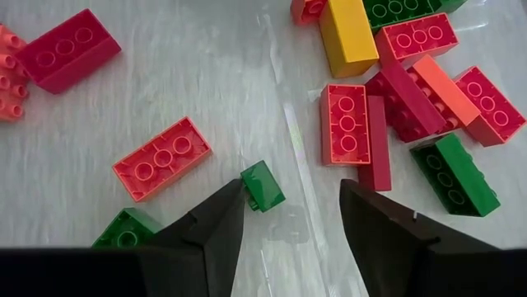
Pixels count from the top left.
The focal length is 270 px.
**Question:** If something struck the long orange brick at column 162, row 157 on its right as seen in the photo, would the long orange brick at column 162, row 157 move toward the edge or the middle of the frame?
A: the edge
B: the middle
**Answer:** A

**Question:** After the long orange brick at column 162, row 157 and the small square green brick at column 262, row 186 trade places, the small square green brick at column 262, row 186 ends up on which side of where it started in the image, right or left?
A: left
B: right
**Answer:** A

